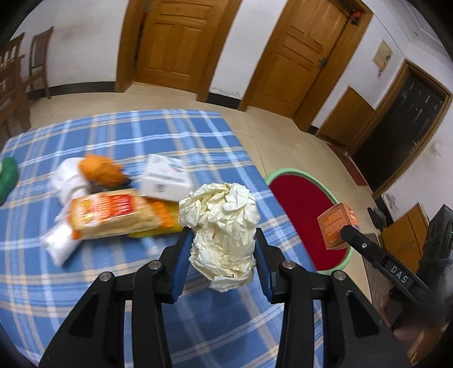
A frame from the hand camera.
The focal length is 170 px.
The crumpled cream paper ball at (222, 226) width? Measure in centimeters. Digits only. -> 4.1
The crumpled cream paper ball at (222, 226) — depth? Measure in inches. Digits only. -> 3.8
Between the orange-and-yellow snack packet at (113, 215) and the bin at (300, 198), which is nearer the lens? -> orange-and-yellow snack packet
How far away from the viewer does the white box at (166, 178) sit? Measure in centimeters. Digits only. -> 15.6
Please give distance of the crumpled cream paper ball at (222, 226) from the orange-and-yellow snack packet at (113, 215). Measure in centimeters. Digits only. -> 9.7
